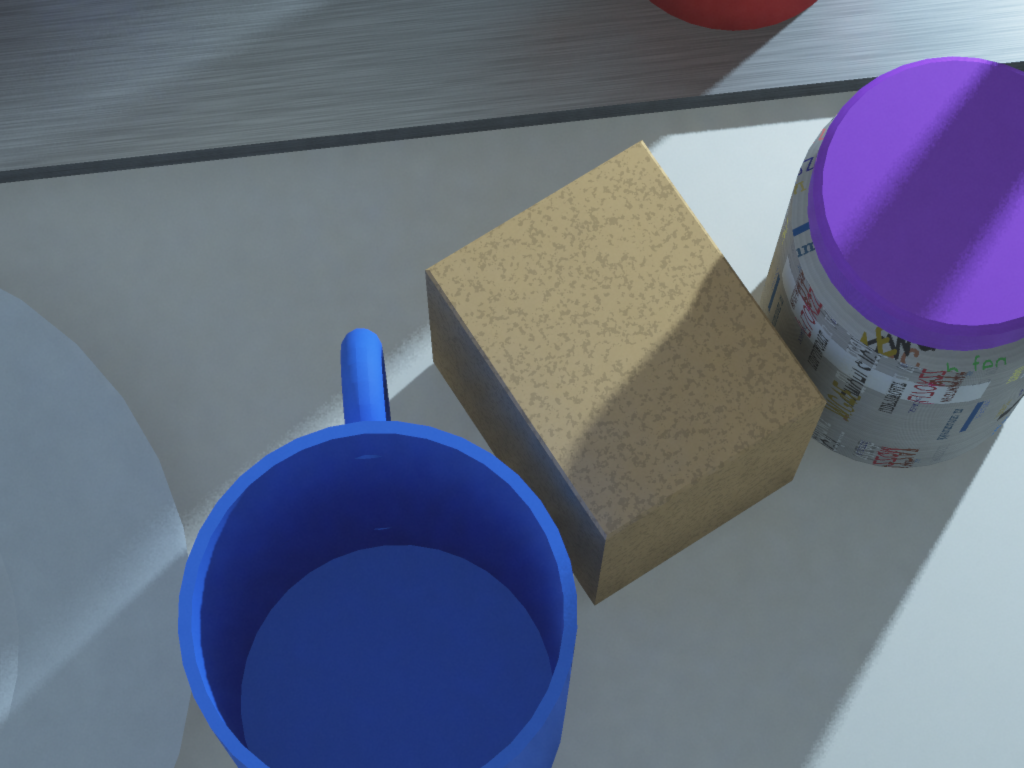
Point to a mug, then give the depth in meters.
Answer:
(379, 600), 0.674 meters

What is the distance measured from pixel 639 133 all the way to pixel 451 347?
10.3 centimetres

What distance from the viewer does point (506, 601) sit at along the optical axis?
2.212ft

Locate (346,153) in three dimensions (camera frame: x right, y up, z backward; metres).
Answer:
(-0.047, 0.066, -0.716)

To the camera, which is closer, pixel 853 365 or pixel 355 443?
pixel 355 443

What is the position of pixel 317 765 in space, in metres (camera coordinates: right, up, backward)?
(-0.051, -0.100, -0.661)

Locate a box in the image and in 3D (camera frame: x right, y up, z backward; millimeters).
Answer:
[620, 369], at (27, 4, -616)

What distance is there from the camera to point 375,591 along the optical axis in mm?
675

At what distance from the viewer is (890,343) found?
59.8 centimetres

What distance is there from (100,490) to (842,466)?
0.201 meters

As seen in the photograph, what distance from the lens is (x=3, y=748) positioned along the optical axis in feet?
2.170

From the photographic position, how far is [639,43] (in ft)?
2.351

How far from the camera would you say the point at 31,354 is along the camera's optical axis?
0.680 metres

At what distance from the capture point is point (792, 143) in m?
0.717

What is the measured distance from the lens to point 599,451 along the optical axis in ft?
2.002

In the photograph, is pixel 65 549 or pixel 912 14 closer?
pixel 65 549

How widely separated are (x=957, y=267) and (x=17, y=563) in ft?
0.866

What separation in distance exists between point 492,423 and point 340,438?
0.313ft

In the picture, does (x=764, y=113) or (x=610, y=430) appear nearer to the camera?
(x=610, y=430)
